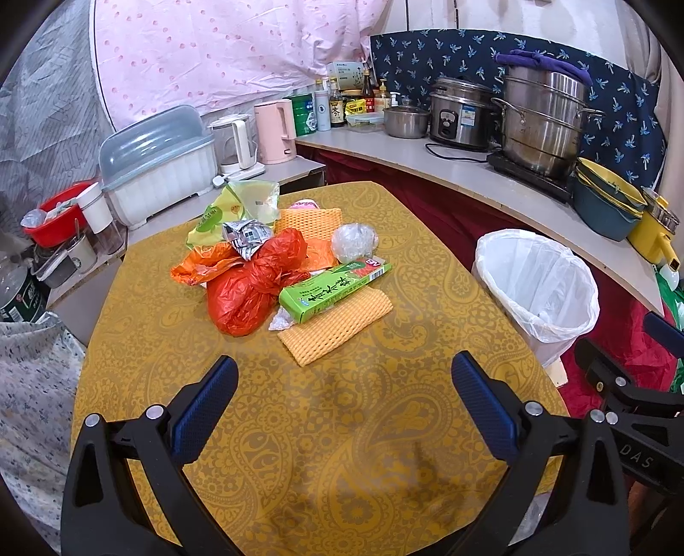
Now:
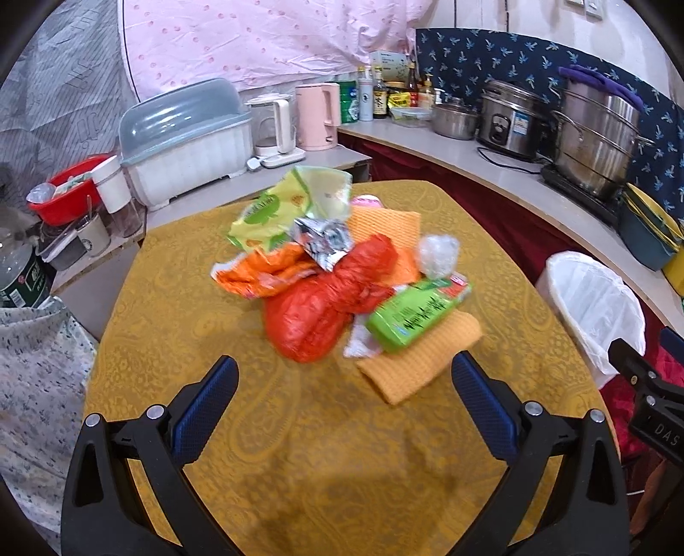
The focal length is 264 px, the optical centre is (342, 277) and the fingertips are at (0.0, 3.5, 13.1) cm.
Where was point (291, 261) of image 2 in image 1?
[222, 255]
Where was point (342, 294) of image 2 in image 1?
[260, 278]
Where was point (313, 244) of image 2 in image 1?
[236, 241]
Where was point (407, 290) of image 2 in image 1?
[321, 273]
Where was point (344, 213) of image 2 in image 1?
[274, 216]
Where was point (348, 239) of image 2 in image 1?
[264, 235]
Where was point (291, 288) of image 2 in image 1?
[223, 276]
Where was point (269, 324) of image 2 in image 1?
[209, 306]
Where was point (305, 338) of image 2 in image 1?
[235, 314]
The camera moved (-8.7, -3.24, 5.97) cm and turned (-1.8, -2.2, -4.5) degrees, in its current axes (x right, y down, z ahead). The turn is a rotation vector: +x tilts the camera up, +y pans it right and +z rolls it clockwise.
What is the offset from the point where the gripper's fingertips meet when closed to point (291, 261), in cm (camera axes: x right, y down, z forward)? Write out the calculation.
Match in image 1: (222, 255)
Lens distortion: too large to triangulate
Depth by eye ≈ 24.9 cm
Right of the camera = (x - centre x) × depth / focal length = (291 - 342) × 24.9 / 264 = -4.8 cm
Down from the camera = (y - centre y) × depth / focal length = (261 - 277) × 24.9 / 264 = -1.5 cm
Offset = (right, down, depth) - fingertips = (-4.8, -1.5, 24.9) - (0.0, 3.5, 13.1) = (-4.8, -5.0, 11.8) cm
Would closing now pinch that exact spot? no
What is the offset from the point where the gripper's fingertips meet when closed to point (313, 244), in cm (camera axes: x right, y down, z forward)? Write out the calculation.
Match in image 1: (236, 241)
Lens distortion: too large to triangulate
Depth by eye ≈ 24.8 cm
Right of the camera = (x - centre x) × depth / focal length = (313 - 342) × 24.8 / 264 = -2.7 cm
Down from the camera = (y - centre y) × depth / focal length = (244 - 277) × 24.8 / 264 = -3.1 cm
Offset = (right, down, depth) - fingertips = (-2.7, -3.1, 24.8) - (0.0, 3.5, 13.1) = (-2.7, -6.6, 11.7) cm
Would closing now pinch that exact spot? no
